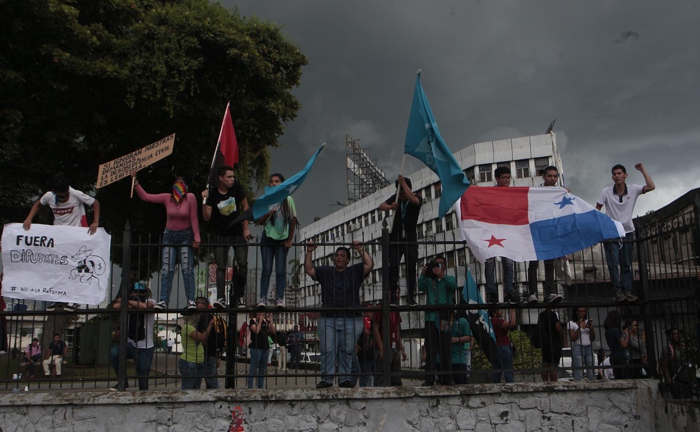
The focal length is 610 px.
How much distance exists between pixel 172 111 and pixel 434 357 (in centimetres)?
1085

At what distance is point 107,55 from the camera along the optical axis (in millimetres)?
15625

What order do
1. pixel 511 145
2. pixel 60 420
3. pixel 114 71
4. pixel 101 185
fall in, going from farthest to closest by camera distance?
1. pixel 511 145
2. pixel 114 71
3. pixel 101 185
4. pixel 60 420

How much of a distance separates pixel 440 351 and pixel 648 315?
2.94m

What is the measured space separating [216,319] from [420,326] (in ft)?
8.53

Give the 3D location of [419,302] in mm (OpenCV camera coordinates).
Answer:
(886, 1110, 7852)

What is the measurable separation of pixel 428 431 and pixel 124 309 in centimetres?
403

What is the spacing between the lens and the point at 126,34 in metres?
16.8

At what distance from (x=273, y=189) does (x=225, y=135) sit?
7.42ft

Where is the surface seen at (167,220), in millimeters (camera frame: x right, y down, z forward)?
(-2557, 61, 8594)

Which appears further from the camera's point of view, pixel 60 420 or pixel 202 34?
pixel 202 34

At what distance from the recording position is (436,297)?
8.05 m

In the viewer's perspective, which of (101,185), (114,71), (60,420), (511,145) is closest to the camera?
(60,420)

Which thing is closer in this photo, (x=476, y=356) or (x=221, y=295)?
(x=221, y=295)

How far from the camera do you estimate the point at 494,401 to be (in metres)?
7.55

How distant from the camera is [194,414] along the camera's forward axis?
7.26 m

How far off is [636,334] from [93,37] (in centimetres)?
1339

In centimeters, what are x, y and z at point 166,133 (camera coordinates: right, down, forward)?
(-522, -233, 1742)

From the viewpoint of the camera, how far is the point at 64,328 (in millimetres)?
8383

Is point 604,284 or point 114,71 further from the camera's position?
point 114,71

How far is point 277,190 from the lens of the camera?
27.0 ft

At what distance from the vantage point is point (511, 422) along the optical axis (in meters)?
7.55

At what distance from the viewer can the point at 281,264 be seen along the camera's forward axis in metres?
8.16
